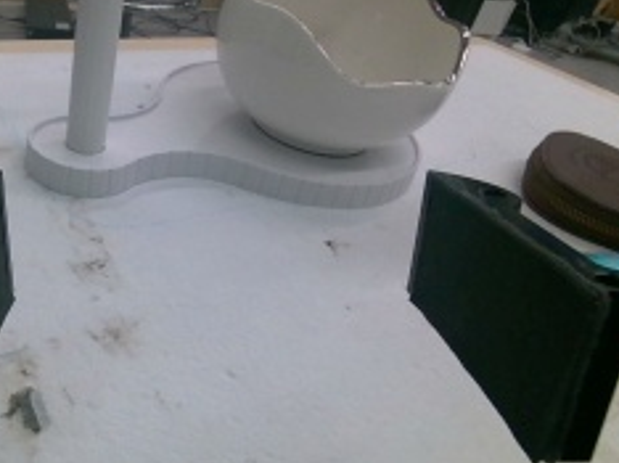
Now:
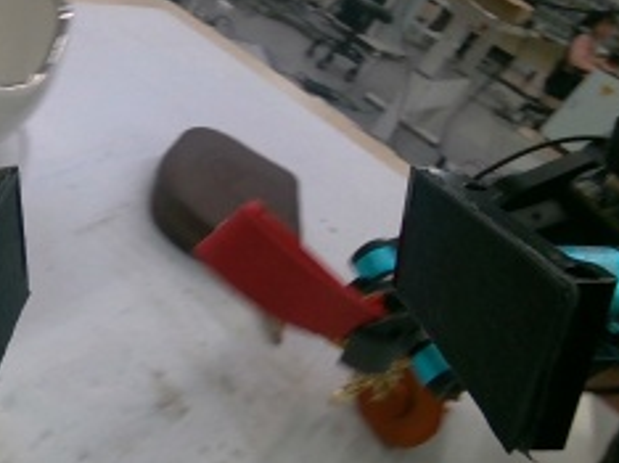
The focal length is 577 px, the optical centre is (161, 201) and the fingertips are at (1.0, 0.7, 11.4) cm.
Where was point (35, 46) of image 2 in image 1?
[445, 59]
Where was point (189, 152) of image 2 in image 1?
[557, 148]
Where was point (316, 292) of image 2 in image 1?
out of view
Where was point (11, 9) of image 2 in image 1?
[417, 38]
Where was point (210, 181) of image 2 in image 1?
[585, 170]
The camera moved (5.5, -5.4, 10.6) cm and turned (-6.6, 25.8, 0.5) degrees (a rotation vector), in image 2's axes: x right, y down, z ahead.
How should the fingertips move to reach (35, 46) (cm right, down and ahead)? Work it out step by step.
Same point in image 1: (445, 59)
Lens distortion: small
With the camera's turn undone = (445, 59) rotated by (6.6, -25.8, -0.5) degrees = (168, 3)
Parallax in x = 168 - 35 = 133 px
Pixels from centre = 168 - 161 = 7 px
Depth = (focal length · move right - pixels from centre · move ahead) / parallax = (577 · 5.5 - 7 · 10.6) / 133 = (3173.5 - 74.2) / 133 = 3099.3 / 133 = 23.3 cm
Right of the camera = (x - centre x) · depth / focal length = (35 - 161) · 23.3 / 577 = -5.1 cm
Down from the camera = (y - centre y) · depth / focal length = (46 - 201) · 23.3 / 577 = -6.3 cm
Offset = (right, down, depth) - fingertips = (-5.1, -6.3, 23.3) - (1.0, 0.7, 11.4) = (-6.1, -7.0, 11.9) cm
Would closing now pinch that exact spot? no
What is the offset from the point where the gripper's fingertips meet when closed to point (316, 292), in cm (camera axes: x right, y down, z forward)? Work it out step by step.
Same point in image 1: out of view, so can't triangulate
Depth ≈ 17.0 cm
Right of the camera = (x - centre x) · depth / focal length = (316 - 161) · 17.0 / 577 = 4.6 cm
Down from the camera = (y - centre y) · depth / focal length = (292 - 201) · 17.0 / 577 = 2.7 cm
Offset = (right, down, depth) - fingertips = (4.6, 2.7, 17.0) - (1.0, 0.7, 11.4) = (3.6, 2.0, 5.6) cm
Would closing now pinch that exact spot? no
